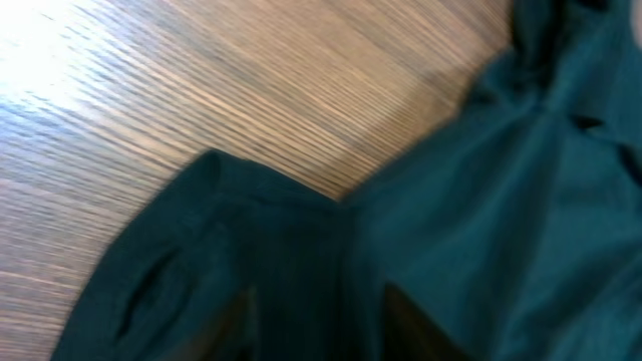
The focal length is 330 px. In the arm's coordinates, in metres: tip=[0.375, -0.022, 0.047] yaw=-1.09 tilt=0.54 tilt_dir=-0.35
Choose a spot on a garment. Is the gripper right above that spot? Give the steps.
Garment: pixel (492, 225)
Going straight down, the gripper lands at: (265, 239)
Gap right in the image ≈ 0.152 m
Gap up in the image ≈ -0.006 m (as if seen from straight overhead; perspective puts the point's pixel above the landing spot)
Image right, in the arm's axes = (cos(yaw), sin(yaw)) = (cos(-1.09), sin(-1.09)) = (0.462, -0.887)
Image up, in the arm's axes = (-sin(yaw), cos(yaw)) = (0.887, 0.462)
Move = gap right * image right + gap up * image up = 0.152 * (0.462, -0.887) + (-0.006) * (0.887, 0.462) = (0.065, -0.138) m
New position = tip + move = (0.375, -0.022) + (0.065, -0.138) = (0.440, -0.160) m
Length of the move = sqrt(0.065^2 + (-0.138)^2) = 0.153 m
Lined up (within 0.02 m)? 0.153 >= 0.02, so no
